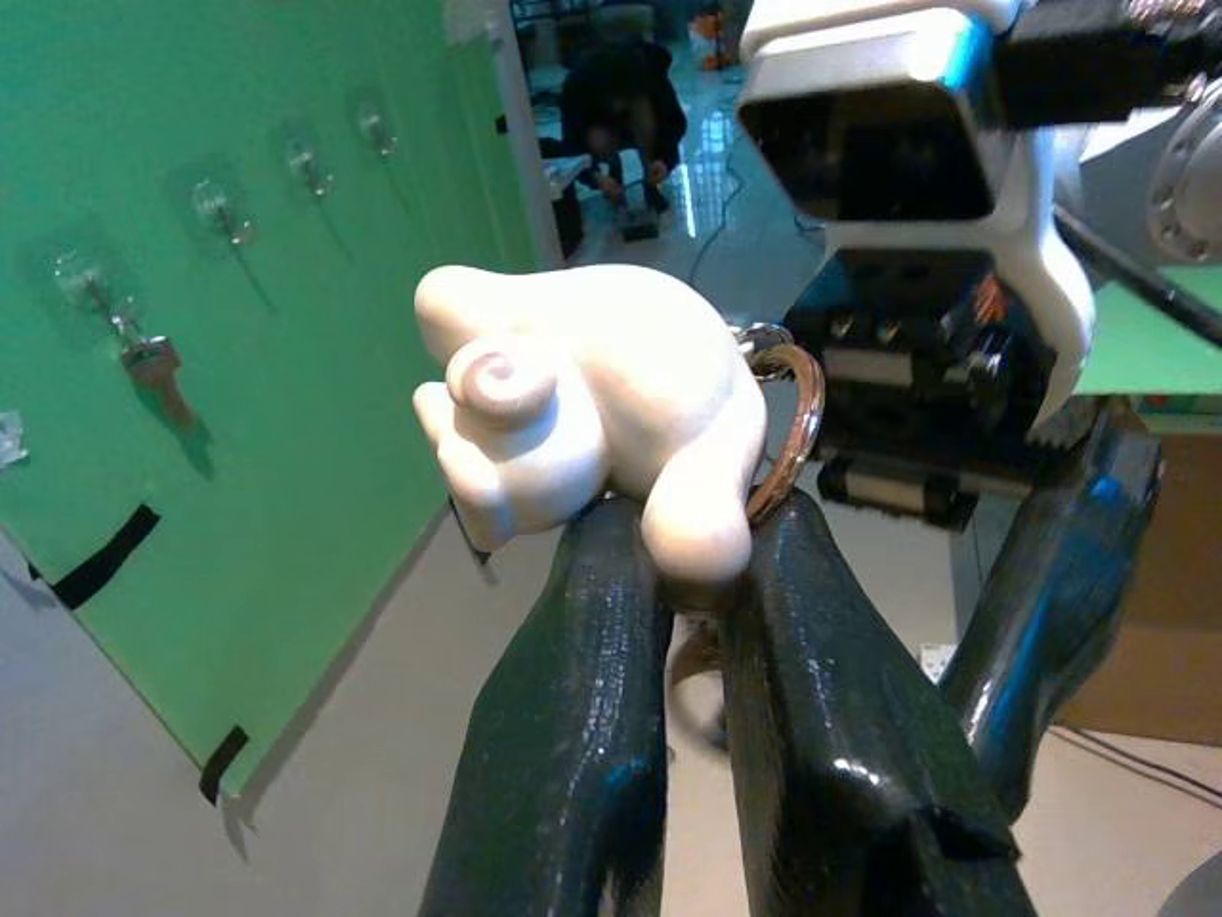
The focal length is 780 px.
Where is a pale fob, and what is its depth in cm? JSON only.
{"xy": [596, 381], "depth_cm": 9.1}
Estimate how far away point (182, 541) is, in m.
0.424
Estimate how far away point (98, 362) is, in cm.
37.4
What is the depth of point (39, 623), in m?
0.353
